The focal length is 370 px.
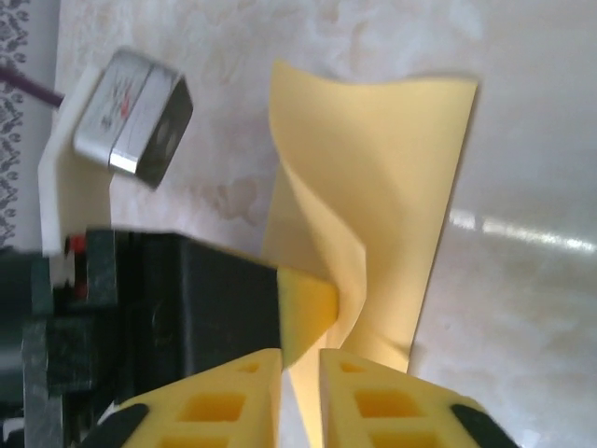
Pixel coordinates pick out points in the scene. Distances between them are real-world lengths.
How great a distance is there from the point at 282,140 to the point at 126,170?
88mm

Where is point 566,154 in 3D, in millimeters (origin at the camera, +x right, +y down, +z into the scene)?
(79, -22, 107)

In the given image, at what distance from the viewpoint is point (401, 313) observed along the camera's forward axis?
0.467 ft

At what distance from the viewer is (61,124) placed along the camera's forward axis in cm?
11.9

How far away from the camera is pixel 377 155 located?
0.15 m

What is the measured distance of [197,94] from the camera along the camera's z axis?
0.25 m

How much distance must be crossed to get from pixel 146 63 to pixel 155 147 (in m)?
0.03

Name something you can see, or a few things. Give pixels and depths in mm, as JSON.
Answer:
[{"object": "white bracket", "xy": [76, 191], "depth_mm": 122}]

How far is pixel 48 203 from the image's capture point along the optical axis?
4.43 inches

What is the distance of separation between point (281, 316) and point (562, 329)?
0.09m

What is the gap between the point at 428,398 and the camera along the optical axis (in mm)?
65

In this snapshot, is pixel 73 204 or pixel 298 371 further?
pixel 298 371

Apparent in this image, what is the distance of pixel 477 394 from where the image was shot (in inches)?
4.82

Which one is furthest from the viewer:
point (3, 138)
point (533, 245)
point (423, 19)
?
point (3, 138)

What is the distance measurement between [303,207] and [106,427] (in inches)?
5.25

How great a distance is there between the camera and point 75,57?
1.545ft

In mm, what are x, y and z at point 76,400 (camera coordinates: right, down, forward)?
(-59, 46, 96)

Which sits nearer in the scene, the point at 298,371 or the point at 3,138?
the point at 298,371
